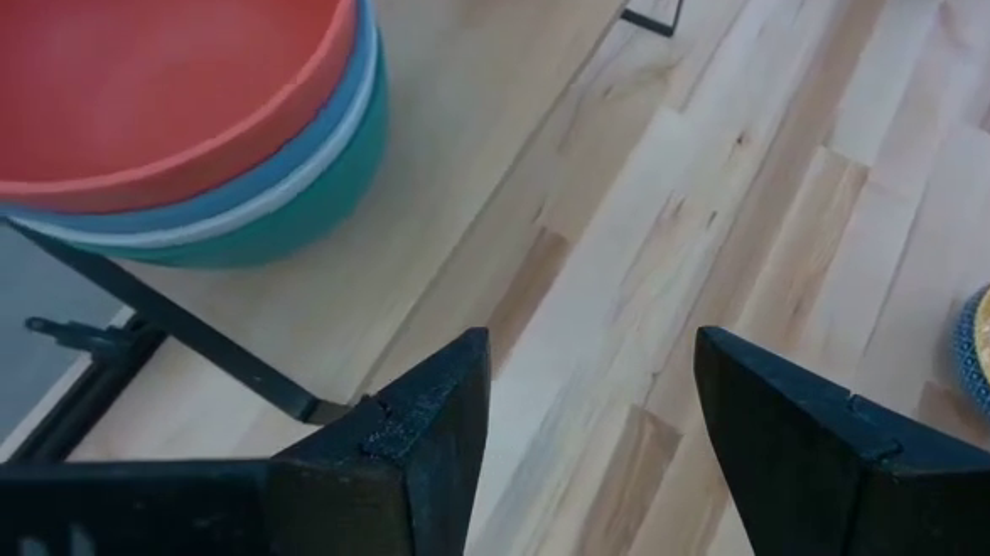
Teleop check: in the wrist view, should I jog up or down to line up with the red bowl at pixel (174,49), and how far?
Nudge it 61 mm up.
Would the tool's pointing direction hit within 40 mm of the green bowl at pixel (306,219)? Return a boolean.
false
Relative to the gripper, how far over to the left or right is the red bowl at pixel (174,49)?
I'd say 170 mm to the left.
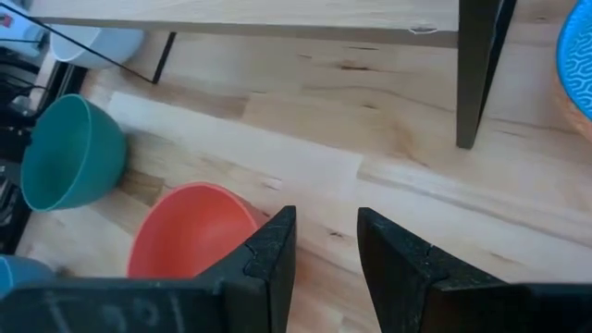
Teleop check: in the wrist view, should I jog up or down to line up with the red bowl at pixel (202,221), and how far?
Nudge it 95 mm down.
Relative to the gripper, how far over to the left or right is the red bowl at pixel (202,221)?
I'd say 107 mm to the left.
